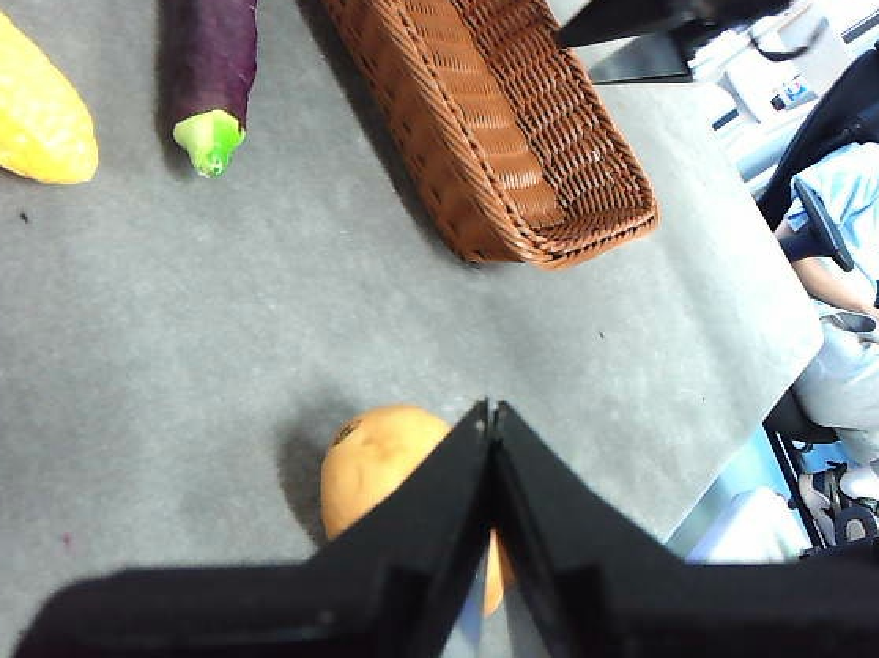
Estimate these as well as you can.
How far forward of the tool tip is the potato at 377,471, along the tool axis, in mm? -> 95 mm
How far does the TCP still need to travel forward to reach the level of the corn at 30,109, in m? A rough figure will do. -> 0.12 m
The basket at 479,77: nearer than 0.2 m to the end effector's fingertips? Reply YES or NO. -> NO
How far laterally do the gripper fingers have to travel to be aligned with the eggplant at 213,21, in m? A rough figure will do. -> left: 0.12 m
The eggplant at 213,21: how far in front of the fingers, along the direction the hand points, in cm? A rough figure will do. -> 22 cm
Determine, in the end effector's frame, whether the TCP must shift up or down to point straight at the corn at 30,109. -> up
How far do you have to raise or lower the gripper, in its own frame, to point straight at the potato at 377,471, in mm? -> down: 78 mm
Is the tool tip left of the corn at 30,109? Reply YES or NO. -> NO
